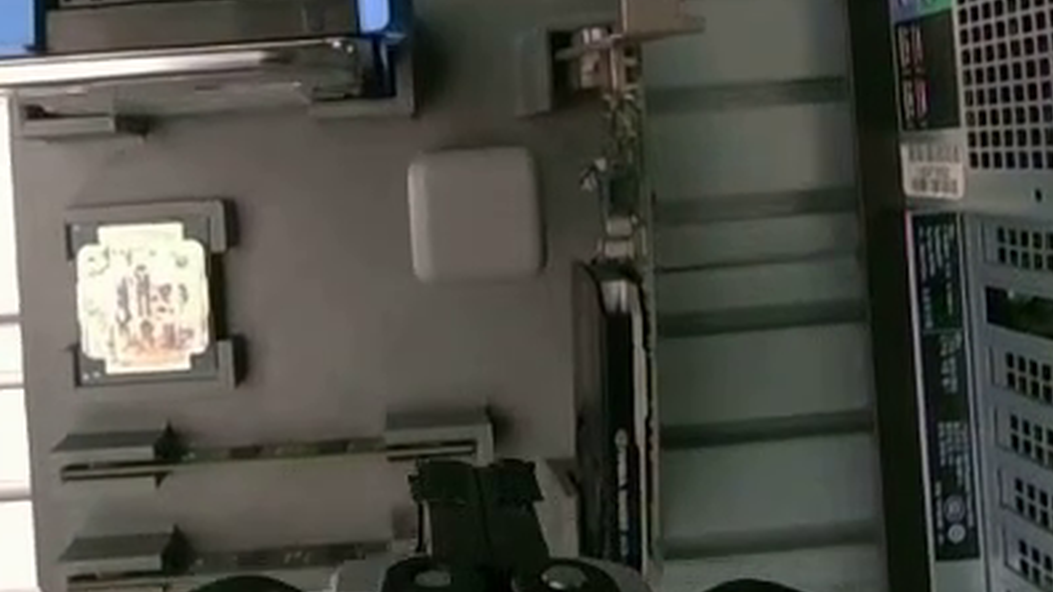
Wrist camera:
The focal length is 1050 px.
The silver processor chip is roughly 1.7 inches across.
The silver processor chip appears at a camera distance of 13.7 inches.
